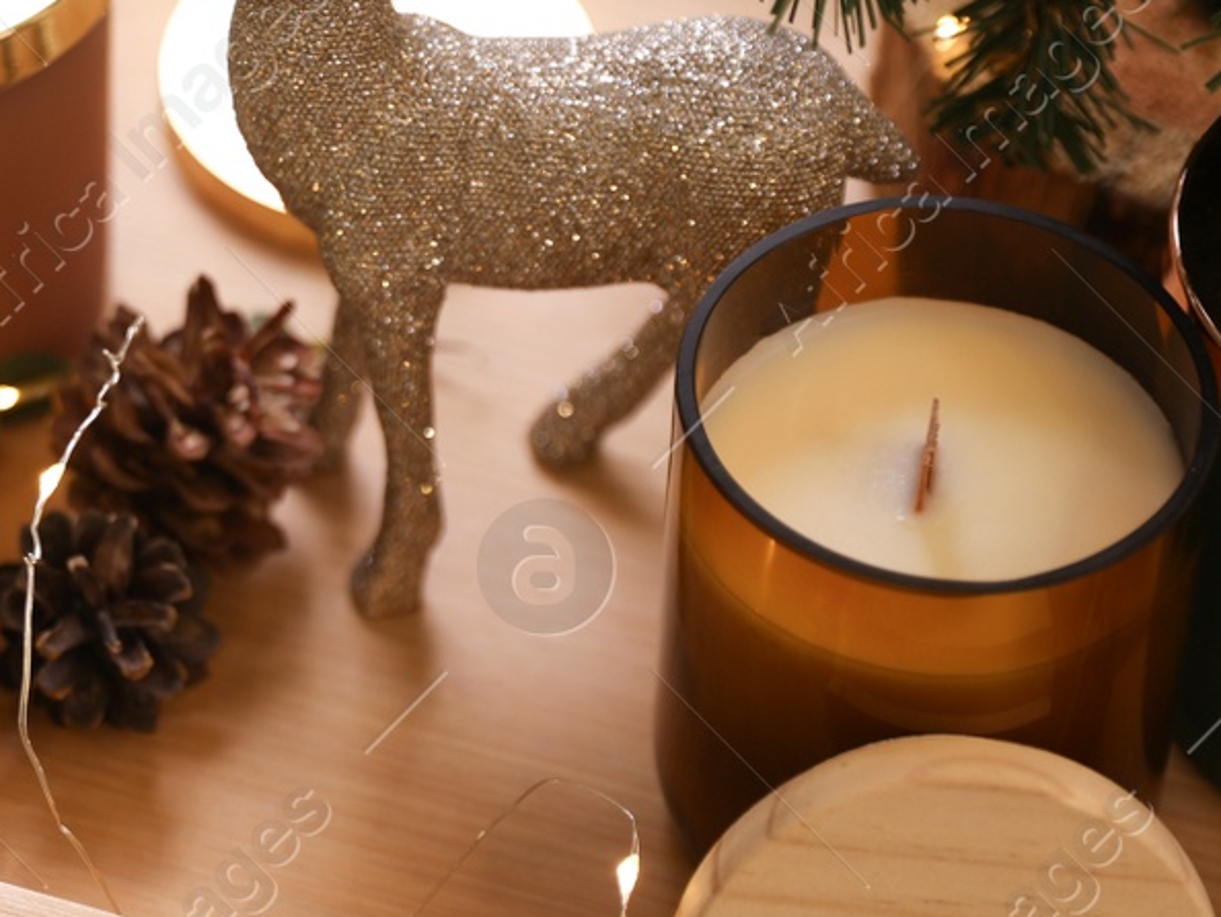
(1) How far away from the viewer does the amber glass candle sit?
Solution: About 55.7 centimeters
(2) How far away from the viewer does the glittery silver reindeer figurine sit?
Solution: About 61.6 centimeters
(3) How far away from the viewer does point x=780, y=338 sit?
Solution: About 58.9 centimeters
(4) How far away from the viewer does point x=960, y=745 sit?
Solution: About 55.2 centimeters
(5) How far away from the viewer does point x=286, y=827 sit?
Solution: About 63.2 centimeters
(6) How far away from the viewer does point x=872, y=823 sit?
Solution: About 55.1 centimeters
